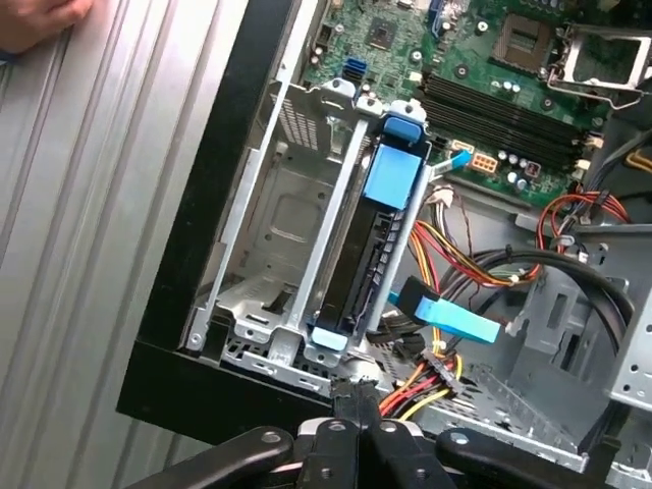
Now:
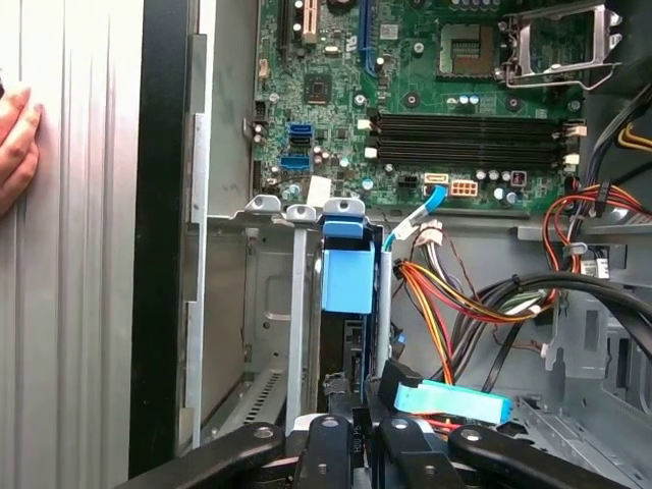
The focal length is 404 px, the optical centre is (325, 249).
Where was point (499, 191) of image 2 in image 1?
[513, 175]
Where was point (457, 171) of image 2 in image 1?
[482, 147]
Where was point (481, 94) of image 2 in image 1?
[523, 86]
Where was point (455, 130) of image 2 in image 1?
[492, 110]
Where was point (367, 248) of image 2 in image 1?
[416, 154]
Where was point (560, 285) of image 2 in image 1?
[546, 262]
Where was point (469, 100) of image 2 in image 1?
[511, 87]
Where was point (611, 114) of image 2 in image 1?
[623, 140]
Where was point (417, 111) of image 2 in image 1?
[463, 83]
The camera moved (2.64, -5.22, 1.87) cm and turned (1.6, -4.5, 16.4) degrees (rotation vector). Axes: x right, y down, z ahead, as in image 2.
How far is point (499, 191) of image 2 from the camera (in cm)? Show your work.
Same point in image 1: (513, 175)
Lens distortion: small
Without the rotation = (513, 175) rotated by (-1.6, 4.5, -16.4) degrees = (523, 128)
Disparity in y = 128 - 191 = -63 px
Pixels from centre = 128 - 249 = -121 px
Depth = (focal length * move down - pixels from centre * move ahead) / disparity = (404 * (-5.22) - (-121) * 1.87) / (-63) = (-2108.88 - (-226.27)) / (-63) = -1882.61 / (-63) = 29.9 cm
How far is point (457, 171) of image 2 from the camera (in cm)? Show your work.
Same point in image 1: (482, 147)
Lens distortion: small
Without the rotation = (482, 147) rotated by (-1.6, 4.5, -16.4) degrees = (483, 110)
Disparity in y = 110 - 171 = -61 px
Pixels from centre = 110 - 249 = -139 px
Depth = (focal length * move down - pixels from centre * move ahead) / disparity = (404 * (-5.22) - (-139) * 1.87) / (-61) = (-2108.88 - (-259.93)) / (-61) = -1848.95 / (-61) = 30.3 cm
